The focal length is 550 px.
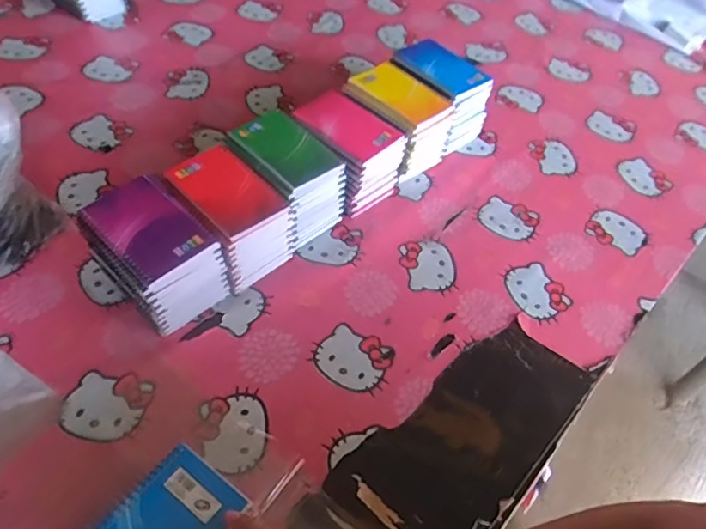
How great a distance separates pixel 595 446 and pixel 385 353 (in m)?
1.20

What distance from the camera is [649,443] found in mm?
1613

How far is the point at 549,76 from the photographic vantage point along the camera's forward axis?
3.436 ft

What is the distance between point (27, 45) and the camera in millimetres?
953

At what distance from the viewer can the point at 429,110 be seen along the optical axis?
2.543 ft

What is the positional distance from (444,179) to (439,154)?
0.127 feet

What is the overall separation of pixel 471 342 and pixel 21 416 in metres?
0.48

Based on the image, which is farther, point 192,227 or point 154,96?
point 154,96

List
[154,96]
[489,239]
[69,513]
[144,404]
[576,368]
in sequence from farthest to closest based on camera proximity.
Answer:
[154,96], [489,239], [576,368], [144,404], [69,513]

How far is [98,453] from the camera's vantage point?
1.754 feet

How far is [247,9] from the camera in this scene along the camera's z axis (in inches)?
42.63

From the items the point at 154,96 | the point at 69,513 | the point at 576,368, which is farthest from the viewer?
the point at 154,96

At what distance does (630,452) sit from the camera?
157.8 centimetres

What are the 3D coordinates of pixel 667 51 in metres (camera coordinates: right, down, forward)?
(0.677, -0.457, 1.190)

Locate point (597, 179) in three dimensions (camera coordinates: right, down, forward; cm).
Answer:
(38.4, -13.4, 87.0)

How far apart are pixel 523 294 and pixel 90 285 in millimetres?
528

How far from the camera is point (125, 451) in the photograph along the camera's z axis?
1.761 ft

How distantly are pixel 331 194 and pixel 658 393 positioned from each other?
1.50 metres

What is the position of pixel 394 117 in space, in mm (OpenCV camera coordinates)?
(56, -198, 744)

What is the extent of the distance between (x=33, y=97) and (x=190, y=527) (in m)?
0.73

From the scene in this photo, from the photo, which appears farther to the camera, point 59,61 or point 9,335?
point 59,61

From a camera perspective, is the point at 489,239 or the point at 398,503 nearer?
the point at 398,503

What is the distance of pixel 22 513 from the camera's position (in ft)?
1.63
